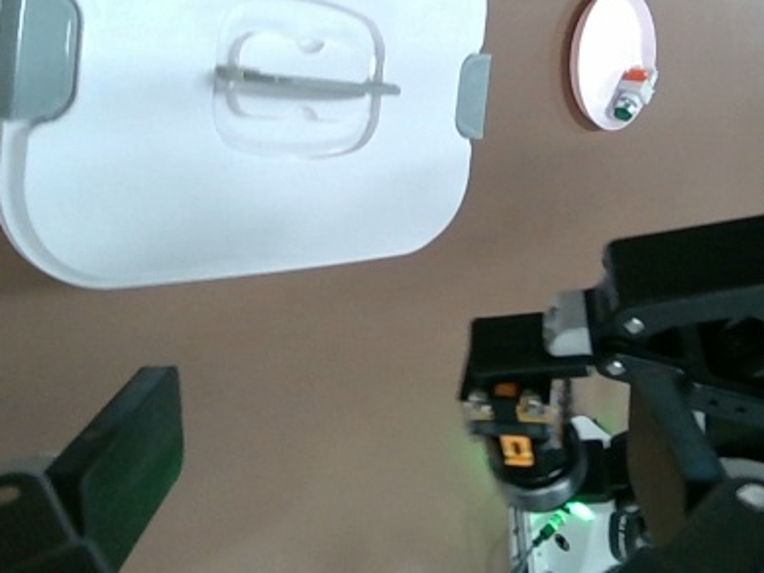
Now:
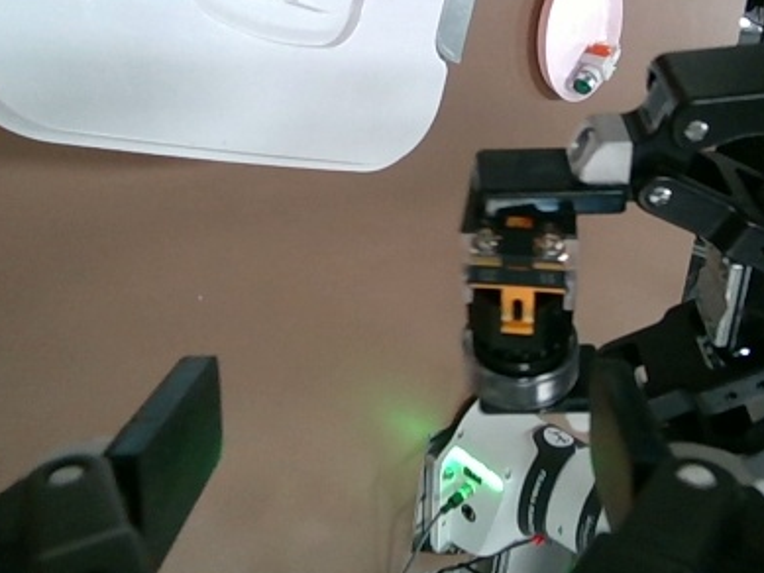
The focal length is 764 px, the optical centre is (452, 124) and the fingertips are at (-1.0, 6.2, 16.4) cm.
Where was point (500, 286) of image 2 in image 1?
[498, 435]
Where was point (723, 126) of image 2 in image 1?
[657, 322]
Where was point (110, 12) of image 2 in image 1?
[148, 167]
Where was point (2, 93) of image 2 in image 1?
[65, 257]
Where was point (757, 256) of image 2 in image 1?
[707, 407]
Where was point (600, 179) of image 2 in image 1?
[567, 353]
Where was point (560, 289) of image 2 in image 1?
[545, 435]
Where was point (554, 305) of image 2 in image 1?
[544, 444]
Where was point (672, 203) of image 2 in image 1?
[628, 371]
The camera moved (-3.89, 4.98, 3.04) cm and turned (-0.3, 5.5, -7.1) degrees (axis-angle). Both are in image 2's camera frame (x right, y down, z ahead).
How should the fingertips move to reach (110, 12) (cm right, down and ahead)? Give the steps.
Same point in image 1: (148, 167)
Lens distortion: small
Without the rotation = (148, 167) rotated by (0.3, -5.5, 7.1) degrees = (57, 121)
Disparity in y = 121 - 12 = 109 px
Pixels from centre = 121 - 124 = -3 px
Depth = (focal length * move down - pixels from centre * move ahead) / disparity = (764 * 4.98 - (-3) * 3.04) / 109 = (3804.72 - (-9.12)) / 109 = 3813.84 / 109 = 35.0 cm
Right of the camera = (x - centre x) * depth / focal length = (110 - 452) * 35.0 / 764 = -15.7 cm
Down from the camera = (y - centre y) * depth / focal length = (12 - 124) * 35.0 / 764 = -5.1 cm
Offset = (right, down, depth) - fingertips = (-15.7, -5.1, 35.0) - (-1.0, 6.2, 16.4) = (-14.7, -11.3, 18.6) cm
Between the fingers? no
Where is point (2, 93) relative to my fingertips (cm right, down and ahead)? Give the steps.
Same point in image 1: (65, 257)
Lens distortion: small
Without the rotation = (65, 257) rotated by (0.3, -5.5, 7.1) degrees = (-46, 204)
Disparity in y = 204 - 93 = 111 px
Pixels from centre = 204 - 124 = 80 px
Depth = (focal length * move down - pixels from centre * move ahead) / disparity = (764 * 4.98 - 80 * 3.04) / 111 = (3804.72 - 243.2) / 111 = 3561.52 / 111 = 32.1 cm
Right of the camera: about -19.1 cm
Down from the camera: about -1.3 cm
Offset = (right, down, depth) - fingertips = (-19.1, -1.3, 32.1) - (-1.0, 6.2, 16.4) = (-18.1, -7.5, 15.7) cm
Between the fingers? no
